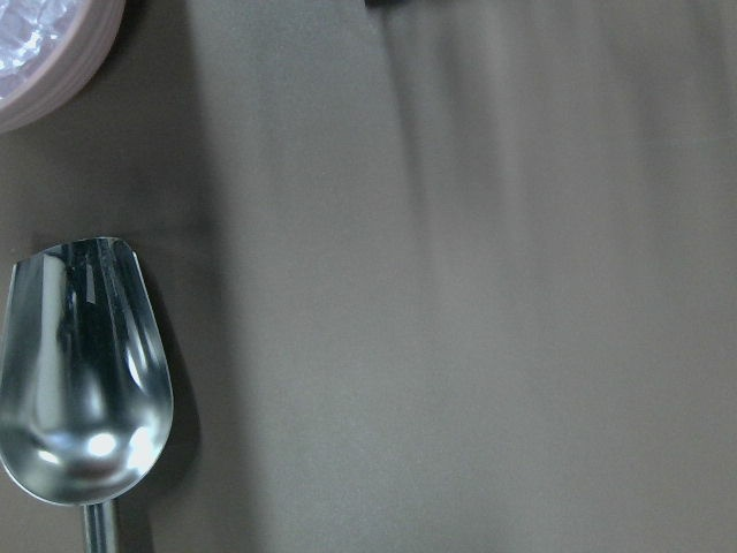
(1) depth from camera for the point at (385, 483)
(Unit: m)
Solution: 0.344 metres
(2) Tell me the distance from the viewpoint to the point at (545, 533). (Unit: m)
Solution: 0.352 metres
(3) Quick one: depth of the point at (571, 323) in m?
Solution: 0.344 metres
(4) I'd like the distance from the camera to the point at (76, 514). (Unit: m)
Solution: 0.333 metres
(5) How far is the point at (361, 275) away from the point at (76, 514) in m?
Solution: 0.233 metres
